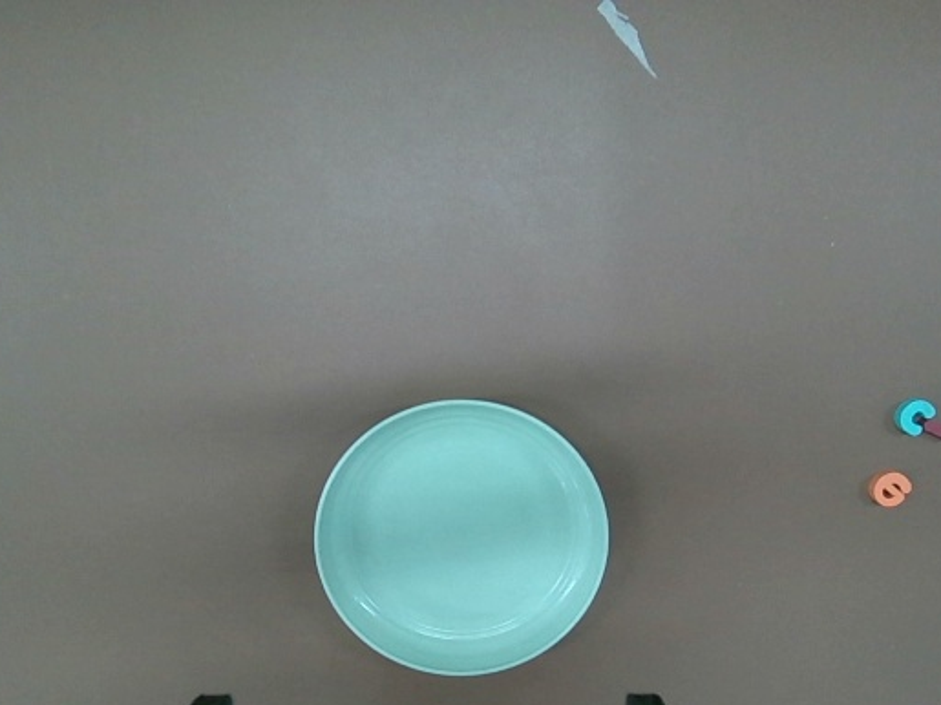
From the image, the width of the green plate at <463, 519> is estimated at 8 inches.
